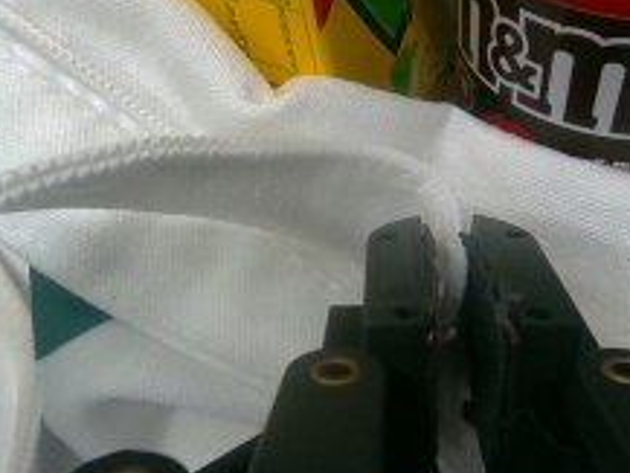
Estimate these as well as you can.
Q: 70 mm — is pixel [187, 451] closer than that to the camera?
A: No.
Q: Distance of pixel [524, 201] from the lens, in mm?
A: About 91 mm.
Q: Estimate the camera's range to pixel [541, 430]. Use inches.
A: About 2.8 in.
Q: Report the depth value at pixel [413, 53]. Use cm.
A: About 12.8 cm.
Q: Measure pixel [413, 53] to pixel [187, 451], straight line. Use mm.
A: About 86 mm.
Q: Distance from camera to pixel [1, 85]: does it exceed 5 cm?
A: Yes.
